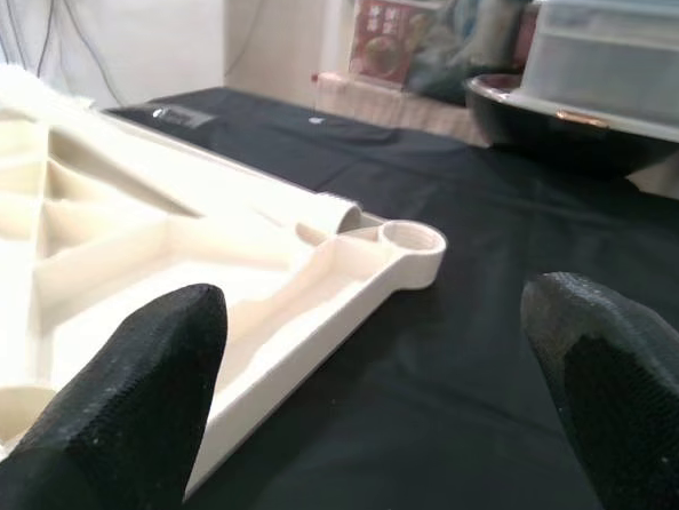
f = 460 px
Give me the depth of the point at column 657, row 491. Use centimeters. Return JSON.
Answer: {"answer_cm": 6.3}
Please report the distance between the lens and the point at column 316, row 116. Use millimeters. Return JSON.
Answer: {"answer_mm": 737}
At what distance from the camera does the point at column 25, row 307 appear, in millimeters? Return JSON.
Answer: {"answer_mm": 242}
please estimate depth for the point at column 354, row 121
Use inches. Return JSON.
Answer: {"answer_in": 29.1}
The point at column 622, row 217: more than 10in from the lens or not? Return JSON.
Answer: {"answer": true}
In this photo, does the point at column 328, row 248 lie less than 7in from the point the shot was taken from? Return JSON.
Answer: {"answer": false}
